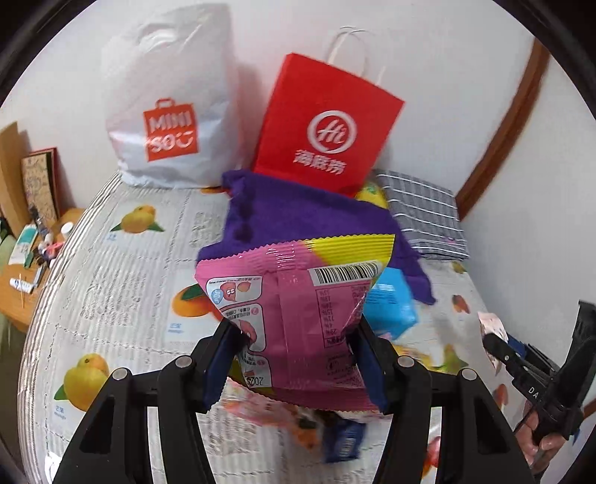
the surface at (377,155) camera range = 39.7 cm.
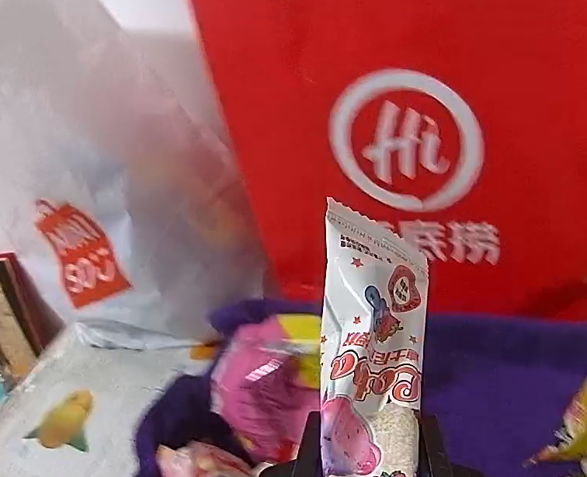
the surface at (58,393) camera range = 39.4 cm.
